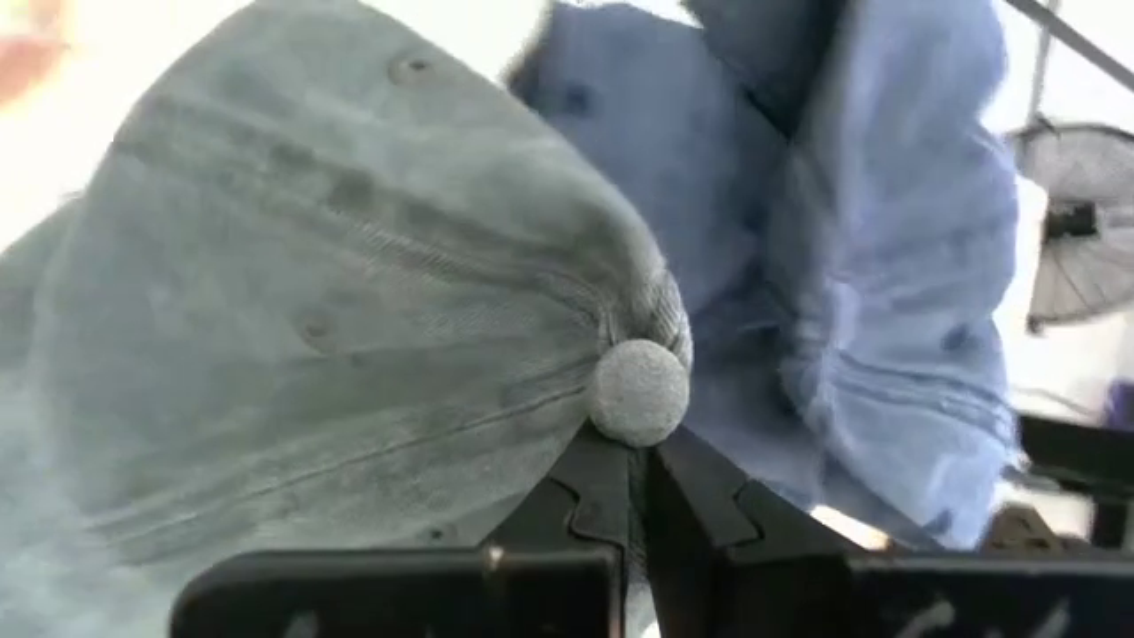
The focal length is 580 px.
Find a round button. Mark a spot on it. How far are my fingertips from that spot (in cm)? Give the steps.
Where the fingertips would meet: at (625, 424), depth ≈ 11.0 cm
Round button: at (638, 390), depth ≈ 9.1 cm
Ahead = object depth − fingertip depth = 9.1 − 11.0 = -1.9 cm
Right of the fingertips ≈ 0.1 cm
Down from the fingertips ≈ -0.9 cm
Straight-line distance = √(ahead² + right² + down²) = √((-1.9)² + 0.1² + (-0.9)²) = 2.1 cm
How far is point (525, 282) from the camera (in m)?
0.119
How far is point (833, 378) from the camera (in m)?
0.143
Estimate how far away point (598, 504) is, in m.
0.067
